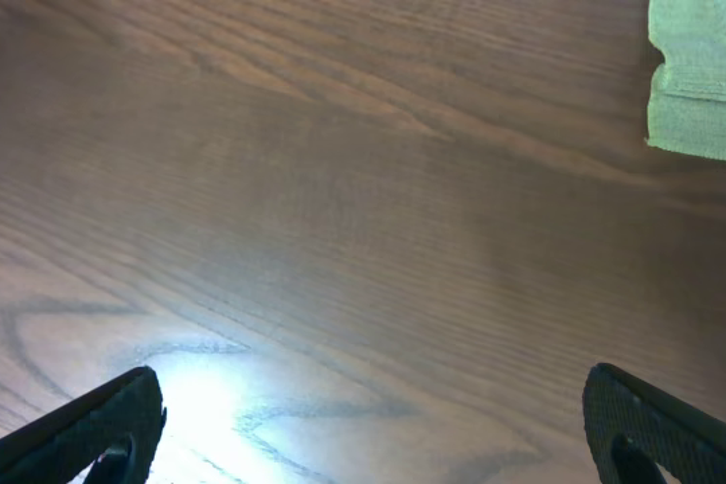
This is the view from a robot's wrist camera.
(1) How far do I shift left or right to line up with the green cloth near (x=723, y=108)?
(A) left by 9.2in
(B) right by 9.2in
Solution: (B)
(2) How far forward until the jaws are level with the green cloth?
(A) 4.1in
(B) 8.8in
Solution: (B)
(3) Along the gripper frame's vertical axis, how far is the green cloth from where the gripper points?
(A) down by 1.3in
(B) up by 1.3in
Solution: (B)
